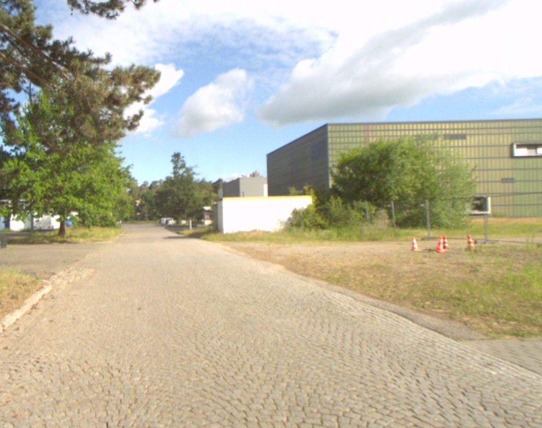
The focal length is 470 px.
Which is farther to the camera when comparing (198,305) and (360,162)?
(360,162)

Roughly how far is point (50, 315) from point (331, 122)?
44561 millimetres

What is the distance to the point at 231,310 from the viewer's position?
829cm

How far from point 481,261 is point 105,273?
11.2 meters

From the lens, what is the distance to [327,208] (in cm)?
3569

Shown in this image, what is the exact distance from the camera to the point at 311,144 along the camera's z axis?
5468 cm

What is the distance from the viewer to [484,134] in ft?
177

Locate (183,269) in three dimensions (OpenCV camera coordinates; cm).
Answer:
(-274, 170, 1426)

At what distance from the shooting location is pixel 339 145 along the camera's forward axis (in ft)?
165

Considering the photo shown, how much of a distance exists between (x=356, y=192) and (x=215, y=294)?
2962 centimetres

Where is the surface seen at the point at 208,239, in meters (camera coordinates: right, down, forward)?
(-4.37, 1.67, 31.20)

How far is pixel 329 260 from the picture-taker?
674 inches

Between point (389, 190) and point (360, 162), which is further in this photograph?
point (360, 162)

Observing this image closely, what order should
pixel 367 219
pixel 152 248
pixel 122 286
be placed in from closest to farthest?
pixel 122 286
pixel 152 248
pixel 367 219

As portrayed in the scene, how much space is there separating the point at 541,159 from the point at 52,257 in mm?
51110

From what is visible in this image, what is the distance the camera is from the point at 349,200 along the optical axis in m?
35.7

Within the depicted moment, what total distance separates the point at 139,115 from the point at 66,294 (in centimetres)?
599

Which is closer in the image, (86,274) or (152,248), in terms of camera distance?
(86,274)

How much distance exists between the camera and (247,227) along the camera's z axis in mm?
33347

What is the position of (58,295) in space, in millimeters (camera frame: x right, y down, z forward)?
(-4743, 1832, 9681)

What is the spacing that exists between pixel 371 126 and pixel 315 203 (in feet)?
61.5

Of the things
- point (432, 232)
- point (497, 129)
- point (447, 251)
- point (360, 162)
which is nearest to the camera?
point (447, 251)

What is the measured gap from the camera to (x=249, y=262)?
16.1 meters
